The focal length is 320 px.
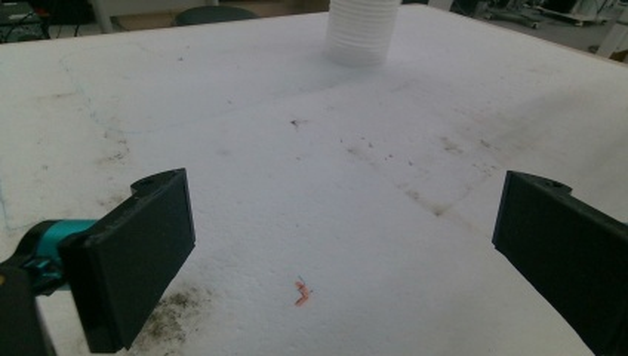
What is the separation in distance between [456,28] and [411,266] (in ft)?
1.635

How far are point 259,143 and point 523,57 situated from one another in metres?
0.411

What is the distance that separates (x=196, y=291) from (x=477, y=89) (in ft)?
1.059

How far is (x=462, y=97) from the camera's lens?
0.312m

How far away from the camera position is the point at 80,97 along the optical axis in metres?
0.242

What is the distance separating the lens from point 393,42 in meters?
0.425

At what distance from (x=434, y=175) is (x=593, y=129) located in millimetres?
190

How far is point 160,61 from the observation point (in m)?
0.308

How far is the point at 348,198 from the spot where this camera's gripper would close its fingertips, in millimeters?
73

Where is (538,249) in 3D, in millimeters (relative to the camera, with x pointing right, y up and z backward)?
(58, -19, -82)

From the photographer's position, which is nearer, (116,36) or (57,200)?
(57,200)

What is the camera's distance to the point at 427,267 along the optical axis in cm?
15.3

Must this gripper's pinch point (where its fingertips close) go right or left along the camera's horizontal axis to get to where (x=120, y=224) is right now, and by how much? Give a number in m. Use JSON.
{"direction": "left", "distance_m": 0.045}

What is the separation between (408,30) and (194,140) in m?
0.397

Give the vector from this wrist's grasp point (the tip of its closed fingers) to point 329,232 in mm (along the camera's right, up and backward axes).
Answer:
(-2, -20, -51)

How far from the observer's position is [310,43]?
0.389 m

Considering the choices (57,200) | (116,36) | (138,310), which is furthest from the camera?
(116,36)

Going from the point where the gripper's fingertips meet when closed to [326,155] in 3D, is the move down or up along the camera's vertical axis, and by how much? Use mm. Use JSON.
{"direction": "up", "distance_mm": 23}

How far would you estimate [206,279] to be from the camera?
137 millimetres

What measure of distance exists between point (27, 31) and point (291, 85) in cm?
147.9

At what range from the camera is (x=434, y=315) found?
0.443ft

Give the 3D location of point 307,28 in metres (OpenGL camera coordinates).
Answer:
(-0.009, 0.202, -0.434)

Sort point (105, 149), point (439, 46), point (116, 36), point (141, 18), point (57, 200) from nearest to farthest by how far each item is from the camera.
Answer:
point (57, 200) < point (105, 149) < point (116, 36) < point (439, 46) < point (141, 18)

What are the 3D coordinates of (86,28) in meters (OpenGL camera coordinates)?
(-1.262, 0.827, -1.767)

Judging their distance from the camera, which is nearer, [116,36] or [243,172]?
[243,172]

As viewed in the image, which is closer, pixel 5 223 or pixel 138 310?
pixel 138 310

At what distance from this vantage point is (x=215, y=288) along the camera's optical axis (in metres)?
0.134
